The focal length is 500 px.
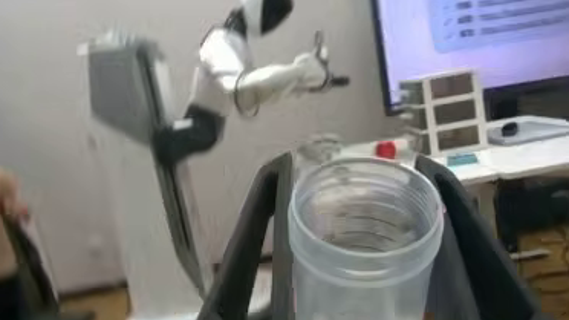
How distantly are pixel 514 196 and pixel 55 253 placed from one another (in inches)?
113.20

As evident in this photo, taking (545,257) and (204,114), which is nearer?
(204,114)

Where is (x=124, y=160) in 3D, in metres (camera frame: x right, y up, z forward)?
(-0.562, -0.003, 1.786)

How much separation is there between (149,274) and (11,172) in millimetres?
1781

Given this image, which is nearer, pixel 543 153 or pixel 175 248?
pixel 543 153

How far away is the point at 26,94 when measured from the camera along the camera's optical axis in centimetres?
306.6

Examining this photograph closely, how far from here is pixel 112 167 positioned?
1.797 metres

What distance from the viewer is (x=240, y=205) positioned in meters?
3.209

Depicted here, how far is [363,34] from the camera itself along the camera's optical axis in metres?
2.958

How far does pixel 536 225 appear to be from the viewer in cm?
280.4

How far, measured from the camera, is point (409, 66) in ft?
8.792

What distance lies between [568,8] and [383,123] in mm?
1168

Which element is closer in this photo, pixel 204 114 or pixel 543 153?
pixel 543 153

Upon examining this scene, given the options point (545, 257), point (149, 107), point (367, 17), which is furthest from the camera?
point (367, 17)

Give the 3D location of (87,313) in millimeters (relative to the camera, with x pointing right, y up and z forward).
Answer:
(-410, -321, 1034)

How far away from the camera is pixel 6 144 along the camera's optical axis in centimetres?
311.9

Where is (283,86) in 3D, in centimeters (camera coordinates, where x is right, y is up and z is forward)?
(0.0, 20.1, 139.3)

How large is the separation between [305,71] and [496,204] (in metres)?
1.856

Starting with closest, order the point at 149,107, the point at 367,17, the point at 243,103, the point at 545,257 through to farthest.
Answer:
the point at 243,103, the point at 149,107, the point at 545,257, the point at 367,17

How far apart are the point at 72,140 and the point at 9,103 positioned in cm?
41.2

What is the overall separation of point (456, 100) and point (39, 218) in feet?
8.771

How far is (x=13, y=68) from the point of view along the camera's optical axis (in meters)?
3.042

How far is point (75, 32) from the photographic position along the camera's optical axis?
3.005 m
